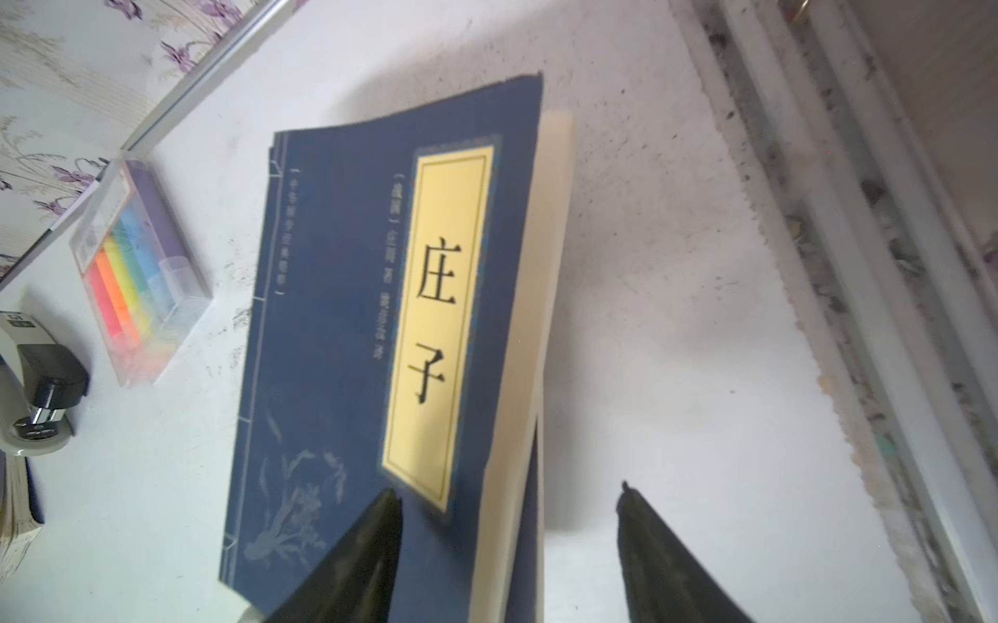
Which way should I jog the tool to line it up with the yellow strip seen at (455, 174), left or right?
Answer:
left
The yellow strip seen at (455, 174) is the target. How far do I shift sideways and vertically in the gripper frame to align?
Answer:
0.5 in left / 3.0 in up
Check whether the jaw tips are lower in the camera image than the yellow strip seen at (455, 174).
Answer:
yes
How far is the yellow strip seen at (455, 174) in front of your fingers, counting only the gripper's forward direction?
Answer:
1.4 in
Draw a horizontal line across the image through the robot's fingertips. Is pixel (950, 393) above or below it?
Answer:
above
